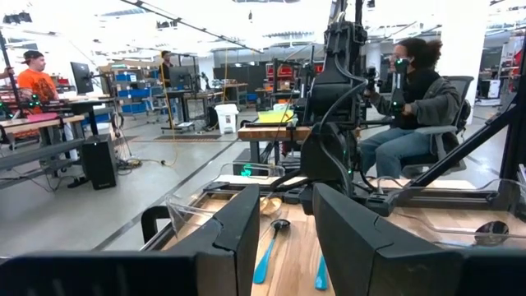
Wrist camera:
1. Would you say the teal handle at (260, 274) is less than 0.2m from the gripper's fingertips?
no
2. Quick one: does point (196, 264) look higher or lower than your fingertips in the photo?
lower
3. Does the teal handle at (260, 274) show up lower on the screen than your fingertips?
yes
